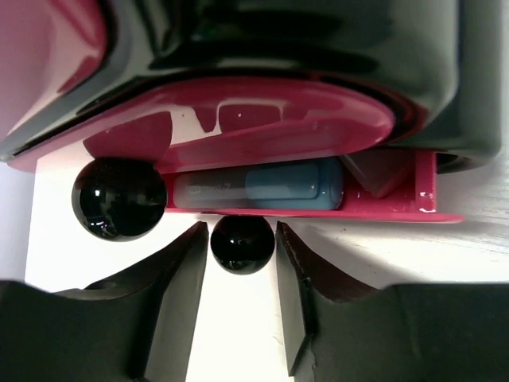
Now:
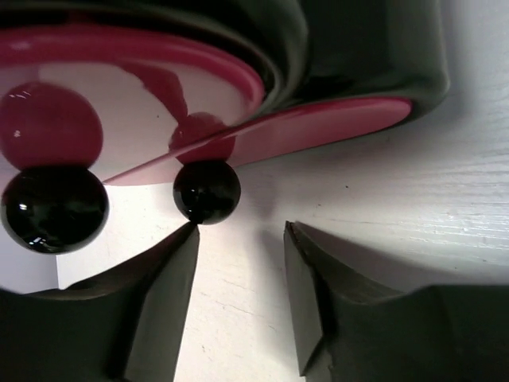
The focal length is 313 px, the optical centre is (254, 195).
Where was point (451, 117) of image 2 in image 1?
[482, 174]
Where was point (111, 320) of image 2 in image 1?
on the gripper
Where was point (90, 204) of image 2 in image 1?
[159, 199]
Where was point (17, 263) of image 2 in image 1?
out of view
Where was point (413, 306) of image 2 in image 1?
on the gripper
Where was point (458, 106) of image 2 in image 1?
[489, 166]
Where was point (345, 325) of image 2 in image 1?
on the gripper
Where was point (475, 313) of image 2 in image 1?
on the gripper
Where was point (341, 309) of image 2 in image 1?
on the gripper
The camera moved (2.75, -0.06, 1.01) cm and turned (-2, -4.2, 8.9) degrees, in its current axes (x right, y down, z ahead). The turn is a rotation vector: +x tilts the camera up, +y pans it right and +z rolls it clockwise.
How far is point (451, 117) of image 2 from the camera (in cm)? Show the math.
In image 1: (482, 174)
Lens distortion: small
Without the rotation = (482, 174) rotated by (2, 4.2, -8.9) degrees = (513, 122)
Shift in x = 513 - 451 = 62 px
Pixels from centre = 513 - 254 = 259 px
Depth = (focal length * move right - pixels from centre * move ahead) / shift = (313 * 2.75 - 259 * 1.01) / 62 = (860.75 - 261.59) / 62 = 599.16 / 62 = 9.7 cm
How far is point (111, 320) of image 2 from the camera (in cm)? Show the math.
In image 1: it moves with the camera, so can't triangulate
Depth by eye ~ 5.9 cm
